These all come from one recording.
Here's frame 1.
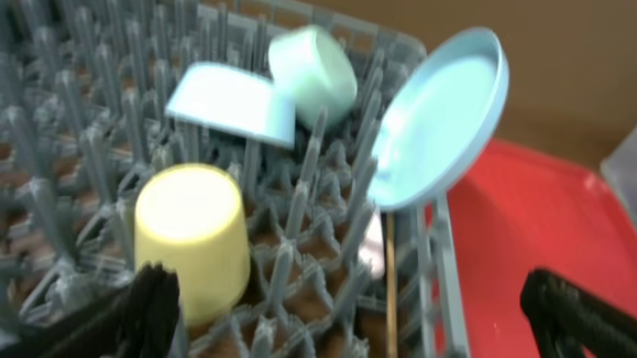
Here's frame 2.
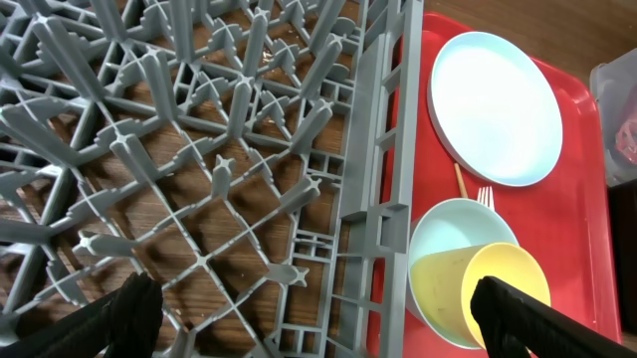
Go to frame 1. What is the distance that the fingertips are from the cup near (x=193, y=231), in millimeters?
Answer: about 127 millimetres
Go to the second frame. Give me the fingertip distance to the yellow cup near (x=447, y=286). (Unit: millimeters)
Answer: about 156 millimetres
